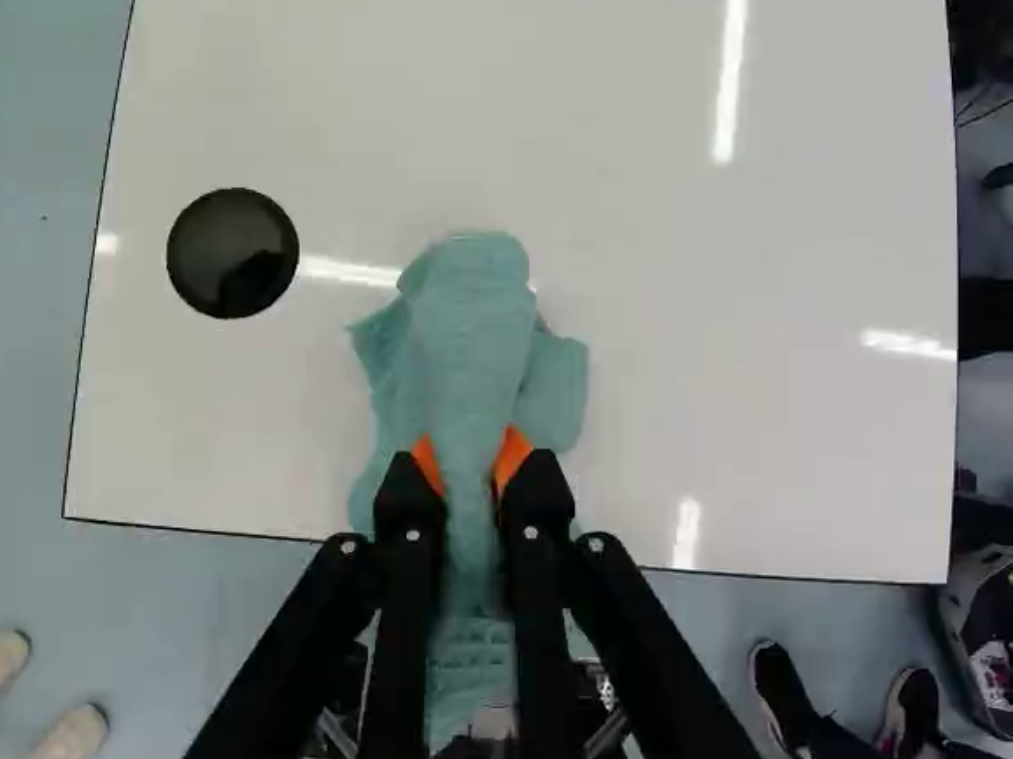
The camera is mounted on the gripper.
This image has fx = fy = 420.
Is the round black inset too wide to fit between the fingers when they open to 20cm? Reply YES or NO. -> NO
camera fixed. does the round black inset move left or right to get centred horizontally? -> right
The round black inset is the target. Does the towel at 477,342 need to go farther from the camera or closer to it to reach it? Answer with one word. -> farther
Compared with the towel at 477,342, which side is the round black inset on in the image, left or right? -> left
